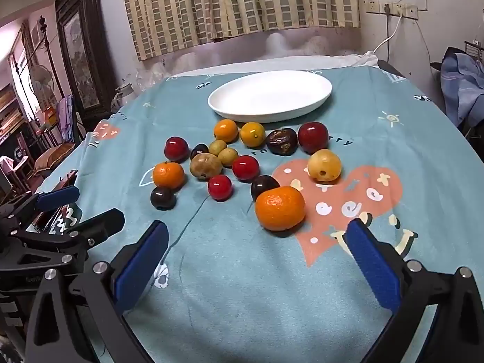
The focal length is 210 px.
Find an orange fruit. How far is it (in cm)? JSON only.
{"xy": [281, 207], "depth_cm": 17.8}
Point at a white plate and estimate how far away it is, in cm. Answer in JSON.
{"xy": [267, 97], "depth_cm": 45.8}
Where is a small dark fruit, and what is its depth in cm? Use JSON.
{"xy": [281, 142], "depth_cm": 28.6}
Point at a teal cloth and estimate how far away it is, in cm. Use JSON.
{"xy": [236, 306], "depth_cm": 13.7}
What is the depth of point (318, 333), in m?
0.109
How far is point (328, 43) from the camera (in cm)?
105.5
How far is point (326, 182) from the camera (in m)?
0.236
